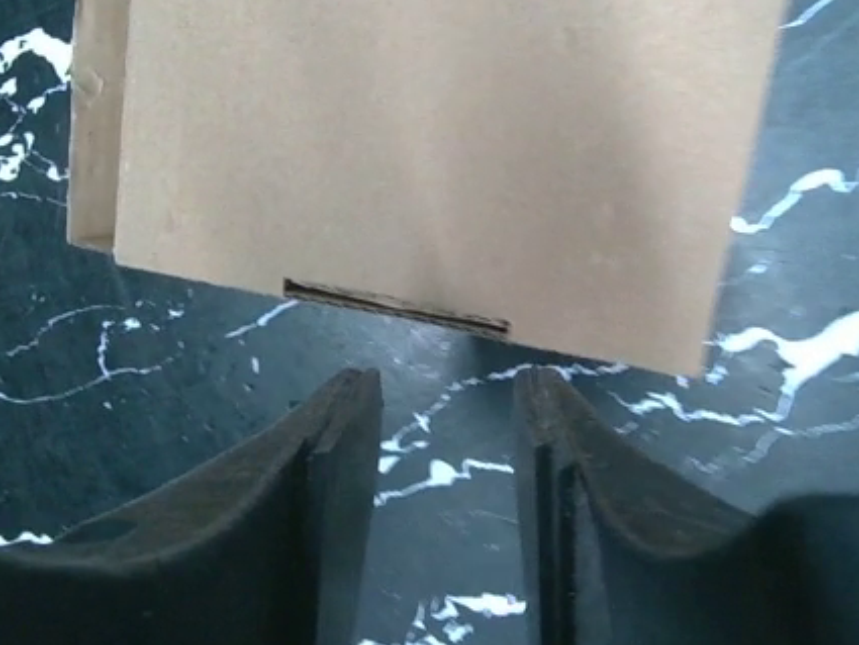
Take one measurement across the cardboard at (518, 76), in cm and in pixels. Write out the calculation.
Actual size ≈ 14.8 cm
Edges: (75, 59), (764, 86)
Size in pixels = √((764 − 75)² + (86 − 59)²) = 690 px
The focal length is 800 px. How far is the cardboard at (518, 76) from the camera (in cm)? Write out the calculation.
Distance = focal length × actual size / size in pixels = 800 × 14.8 / 690 = 17.2 cm
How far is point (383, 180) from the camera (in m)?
0.164
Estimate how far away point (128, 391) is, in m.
0.220
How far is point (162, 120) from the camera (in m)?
0.169
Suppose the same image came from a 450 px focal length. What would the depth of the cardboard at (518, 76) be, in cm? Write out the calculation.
Distance = focal length × actual size / size in pixels = 450 × 14.8 / 690 = 9.7 cm
